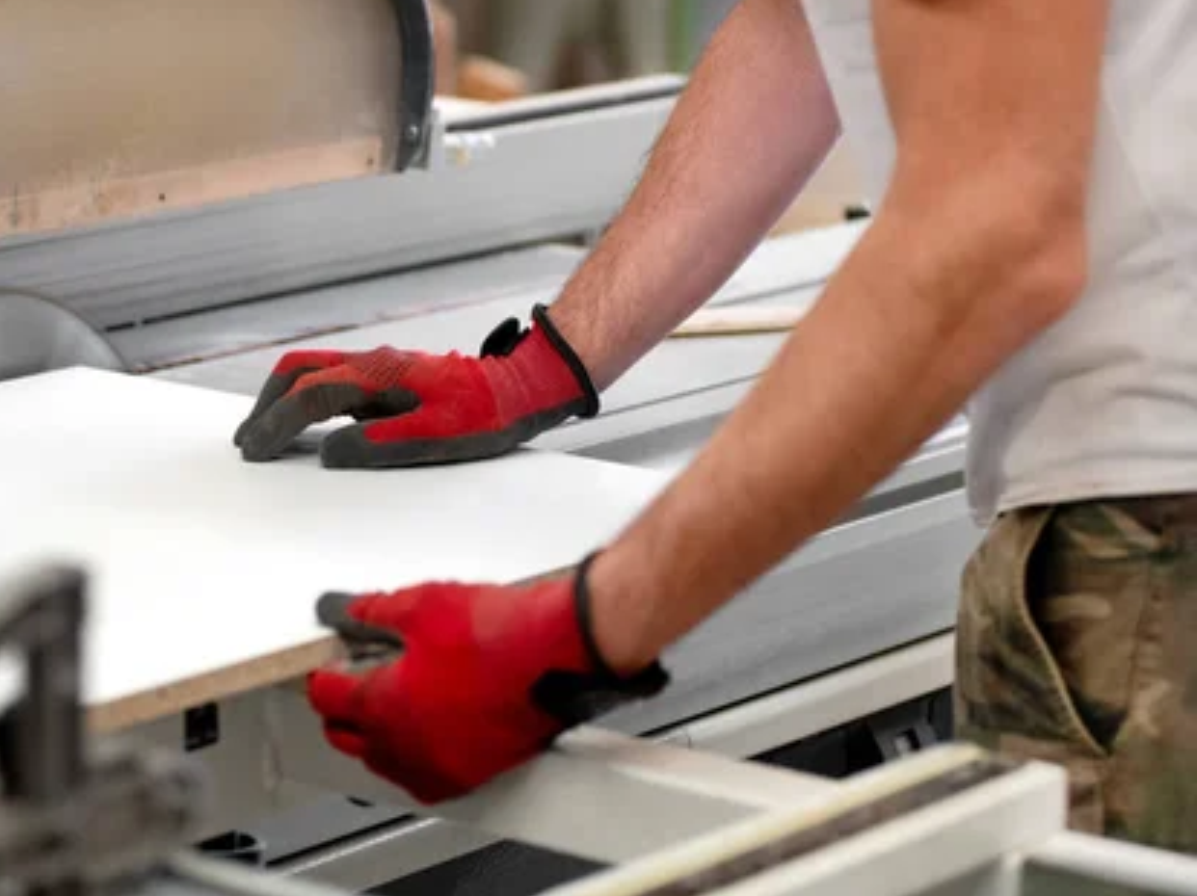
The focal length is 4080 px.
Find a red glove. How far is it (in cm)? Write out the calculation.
Position in the image: (423, 400)
Endpoints: (241, 426), (591, 382)
Span in pixels = sqrt((591 - 241)^2 + (426 - 382)^2) = 353 px
Physical span ≈ 20.1 cm
Depth = focal length * physical span / span in pixels = 4080 * 20.1 / 353 = 232.3 cm
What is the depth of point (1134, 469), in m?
2.053
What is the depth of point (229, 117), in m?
2.692
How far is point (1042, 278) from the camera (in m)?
1.925
